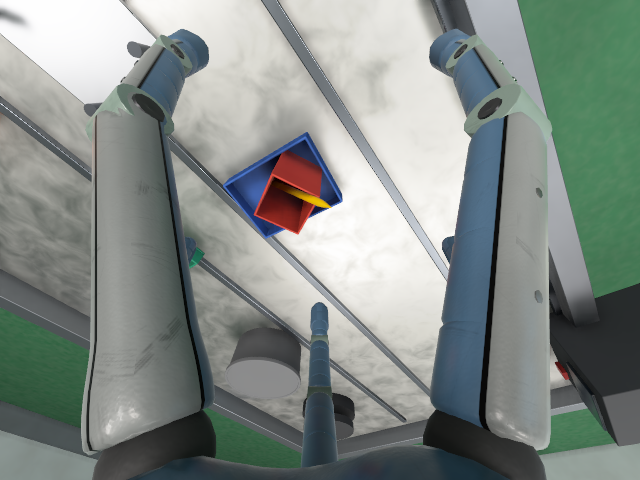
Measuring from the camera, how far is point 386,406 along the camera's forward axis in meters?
0.884

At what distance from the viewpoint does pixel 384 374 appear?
791 millimetres

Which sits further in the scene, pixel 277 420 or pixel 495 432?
pixel 277 420

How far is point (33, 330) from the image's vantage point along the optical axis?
2.102 metres

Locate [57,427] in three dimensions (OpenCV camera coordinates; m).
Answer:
(-3.138, 2.242, 3.116)

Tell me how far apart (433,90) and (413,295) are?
16.17 inches

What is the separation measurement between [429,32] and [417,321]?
571 millimetres

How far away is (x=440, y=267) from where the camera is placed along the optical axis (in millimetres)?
529

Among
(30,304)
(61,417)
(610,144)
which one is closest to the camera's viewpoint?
(30,304)

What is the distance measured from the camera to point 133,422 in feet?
0.107

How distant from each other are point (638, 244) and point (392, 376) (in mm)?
1699

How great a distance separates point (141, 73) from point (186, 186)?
0.436 meters

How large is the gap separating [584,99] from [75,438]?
547.7 centimetres

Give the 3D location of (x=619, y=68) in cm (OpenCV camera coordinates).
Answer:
(113.5, -65.0, 98.8)

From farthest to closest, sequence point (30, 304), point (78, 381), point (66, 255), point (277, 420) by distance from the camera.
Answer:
point (78, 381), point (277, 420), point (30, 304), point (66, 255)

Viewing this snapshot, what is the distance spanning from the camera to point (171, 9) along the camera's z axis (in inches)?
12.78

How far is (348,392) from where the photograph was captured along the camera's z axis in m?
0.863

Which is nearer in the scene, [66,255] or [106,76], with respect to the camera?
[106,76]

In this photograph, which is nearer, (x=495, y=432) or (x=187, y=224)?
(x=495, y=432)

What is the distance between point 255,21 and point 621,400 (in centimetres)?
86.2

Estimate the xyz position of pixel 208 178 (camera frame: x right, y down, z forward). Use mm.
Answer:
(-187, -103, 438)

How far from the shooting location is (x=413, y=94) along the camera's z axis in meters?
0.368

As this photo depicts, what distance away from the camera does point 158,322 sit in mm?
40
